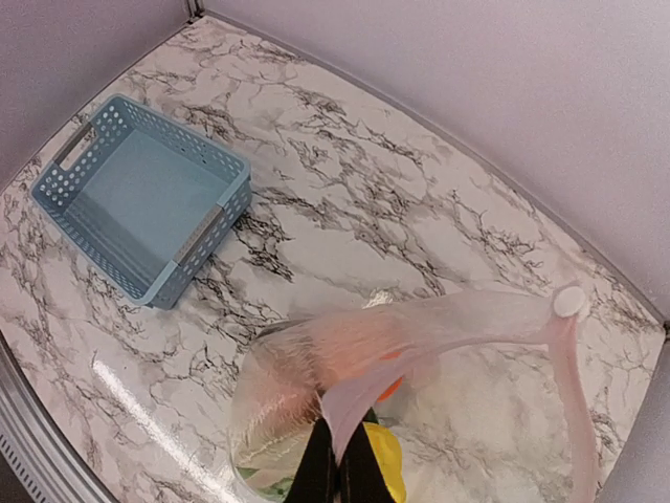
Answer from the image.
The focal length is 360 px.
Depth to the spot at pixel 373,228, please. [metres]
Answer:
About 0.474 metres.
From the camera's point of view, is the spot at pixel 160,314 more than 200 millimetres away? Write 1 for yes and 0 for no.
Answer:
1
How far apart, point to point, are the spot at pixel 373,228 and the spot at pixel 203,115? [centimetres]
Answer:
~33.3 centimetres
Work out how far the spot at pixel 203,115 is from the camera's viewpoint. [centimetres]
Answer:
Looks like 54.3 centimetres.
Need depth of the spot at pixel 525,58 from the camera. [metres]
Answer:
It's about 0.356 metres away.
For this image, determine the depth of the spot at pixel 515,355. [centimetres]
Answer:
Its depth is about 41.2 centimetres.
